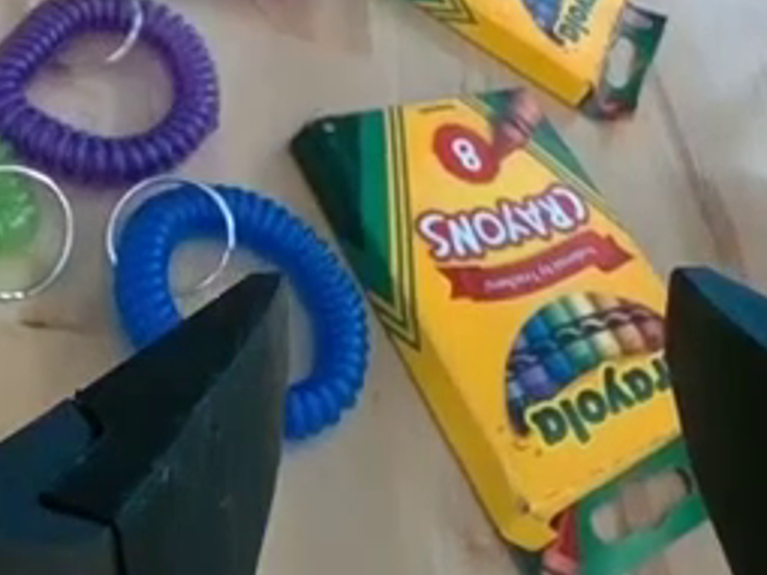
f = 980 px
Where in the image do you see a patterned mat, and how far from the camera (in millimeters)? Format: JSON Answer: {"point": null, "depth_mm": null}
Is a crayon box visible? Format: JSON Answer: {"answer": true}
